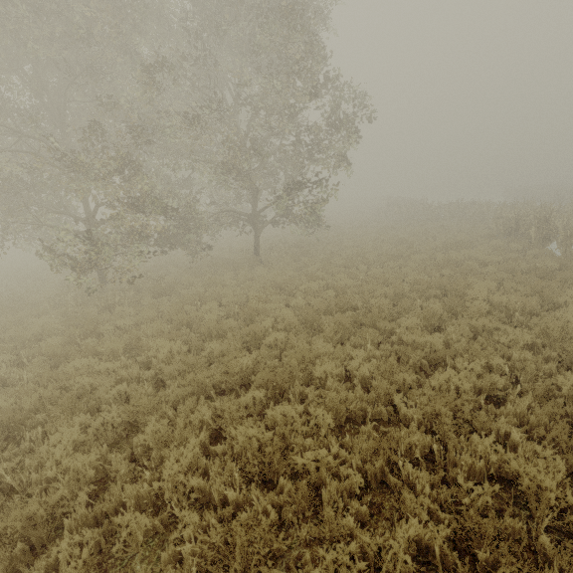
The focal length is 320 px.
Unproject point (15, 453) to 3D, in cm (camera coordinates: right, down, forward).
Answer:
(-446, 275, 535)

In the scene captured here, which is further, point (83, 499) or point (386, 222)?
point (386, 222)

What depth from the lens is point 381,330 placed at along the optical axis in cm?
810

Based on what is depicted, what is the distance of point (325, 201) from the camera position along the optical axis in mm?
14376

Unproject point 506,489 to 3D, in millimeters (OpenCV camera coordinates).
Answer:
(2821, 2604, 3963)

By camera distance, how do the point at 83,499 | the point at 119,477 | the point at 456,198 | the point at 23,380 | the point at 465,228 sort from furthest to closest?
the point at 456,198, the point at 465,228, the point at 23,380, the point at 119,477, the point at 83,499

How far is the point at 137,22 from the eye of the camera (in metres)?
11.6

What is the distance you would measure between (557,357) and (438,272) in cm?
679

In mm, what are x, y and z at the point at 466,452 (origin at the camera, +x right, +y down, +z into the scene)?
(2456, 2265, 4255)

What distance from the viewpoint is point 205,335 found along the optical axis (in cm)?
888

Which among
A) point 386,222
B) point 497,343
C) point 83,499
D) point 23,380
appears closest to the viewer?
point 83,499

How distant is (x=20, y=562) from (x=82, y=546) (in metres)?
0.65

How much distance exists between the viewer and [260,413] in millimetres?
5868

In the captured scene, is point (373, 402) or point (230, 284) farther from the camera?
point (230, 284)

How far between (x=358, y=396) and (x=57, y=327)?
945 centimetres

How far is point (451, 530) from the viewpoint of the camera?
330cm

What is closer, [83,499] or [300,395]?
[83,499]

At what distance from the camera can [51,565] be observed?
355 centimetres

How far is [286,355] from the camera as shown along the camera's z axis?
24.3ft

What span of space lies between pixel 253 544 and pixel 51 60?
16.3 meters

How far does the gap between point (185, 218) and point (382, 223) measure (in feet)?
63.8

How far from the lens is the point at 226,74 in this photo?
15.7 meters
